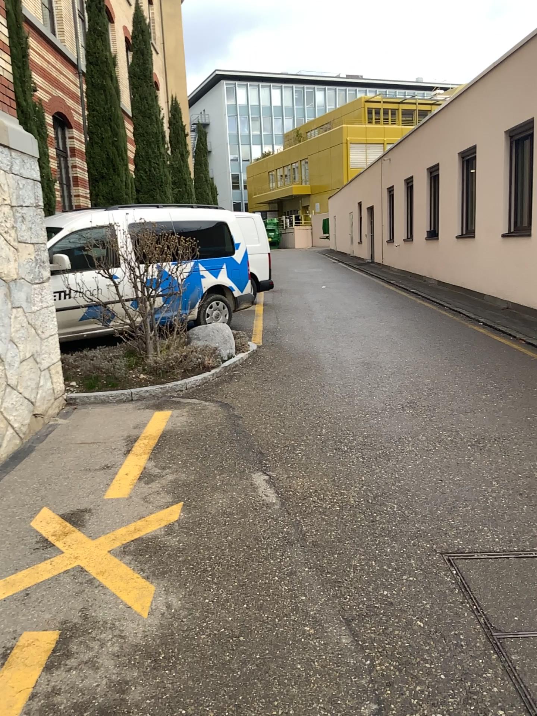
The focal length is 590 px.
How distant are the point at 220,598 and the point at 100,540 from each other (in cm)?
69

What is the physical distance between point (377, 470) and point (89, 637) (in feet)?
6.79

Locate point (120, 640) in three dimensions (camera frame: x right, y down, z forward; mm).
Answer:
(-559, 1103, 2260)

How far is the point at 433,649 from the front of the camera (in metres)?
2.19

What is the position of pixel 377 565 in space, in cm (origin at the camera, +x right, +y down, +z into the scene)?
(51, 99, 273)

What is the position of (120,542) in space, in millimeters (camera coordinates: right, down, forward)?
(-709, 929, 2869)

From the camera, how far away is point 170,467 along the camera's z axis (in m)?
3.90

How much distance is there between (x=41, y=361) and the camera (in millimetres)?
4777

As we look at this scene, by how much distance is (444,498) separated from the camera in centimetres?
339

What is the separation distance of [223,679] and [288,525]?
3.63ft

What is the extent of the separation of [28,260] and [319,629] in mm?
3560

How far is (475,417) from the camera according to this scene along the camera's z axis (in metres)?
4.81

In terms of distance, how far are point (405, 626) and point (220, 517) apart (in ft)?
4.01

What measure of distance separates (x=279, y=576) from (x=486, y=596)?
0.88m

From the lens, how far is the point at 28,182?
4602 mm

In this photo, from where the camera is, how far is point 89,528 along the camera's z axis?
10.2ft

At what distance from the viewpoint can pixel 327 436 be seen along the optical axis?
436 centimetres

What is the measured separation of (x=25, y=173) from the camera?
4566 millimetres
